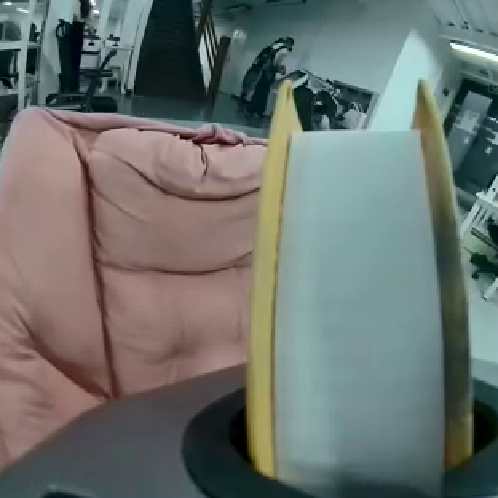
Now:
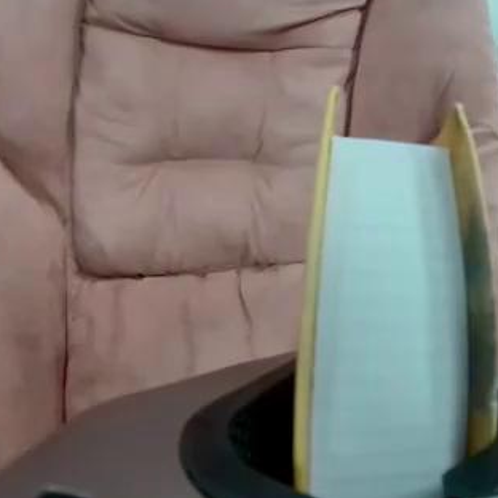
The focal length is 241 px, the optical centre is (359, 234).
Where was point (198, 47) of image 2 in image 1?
[186, 274]
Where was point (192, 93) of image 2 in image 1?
[189, 309]
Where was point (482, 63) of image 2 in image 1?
hidden
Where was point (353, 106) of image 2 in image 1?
hidden
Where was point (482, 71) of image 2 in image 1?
hidden
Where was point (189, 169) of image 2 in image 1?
[194, 357]
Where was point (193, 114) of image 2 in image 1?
[193, 322]
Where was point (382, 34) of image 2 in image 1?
hidden
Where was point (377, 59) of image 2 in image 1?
hidden
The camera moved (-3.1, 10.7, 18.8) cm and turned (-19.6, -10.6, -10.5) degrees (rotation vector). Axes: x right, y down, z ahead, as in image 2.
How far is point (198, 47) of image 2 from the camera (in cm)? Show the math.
Same point in image 1: (186, 274)
Lens distortion: too large to triangulate
Estimated depth: about 20.5 cm
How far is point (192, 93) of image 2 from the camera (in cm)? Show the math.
Same point in image 1: (189, 309)
Lens distortion: too large to triangulate
Estimated depth: about 21.7 cm
